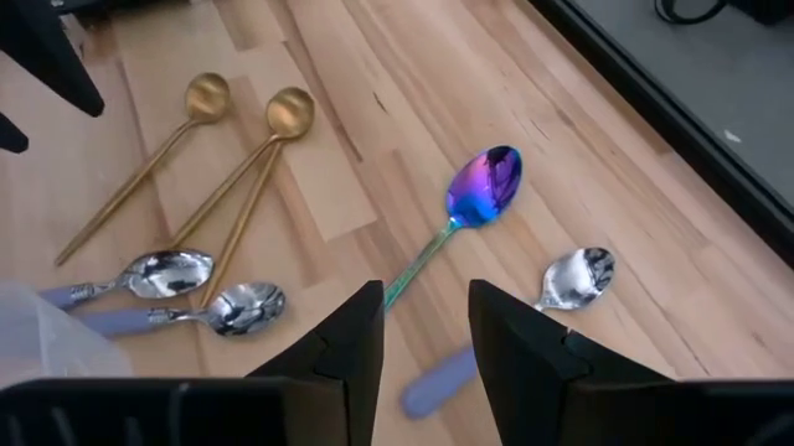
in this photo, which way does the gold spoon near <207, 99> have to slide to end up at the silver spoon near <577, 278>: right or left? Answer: right
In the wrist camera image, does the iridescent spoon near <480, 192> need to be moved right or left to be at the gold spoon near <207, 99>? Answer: left
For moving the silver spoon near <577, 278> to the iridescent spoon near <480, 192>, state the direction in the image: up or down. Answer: up
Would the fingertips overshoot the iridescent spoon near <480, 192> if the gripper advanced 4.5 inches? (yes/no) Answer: no
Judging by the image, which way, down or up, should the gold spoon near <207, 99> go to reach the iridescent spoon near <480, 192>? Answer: down
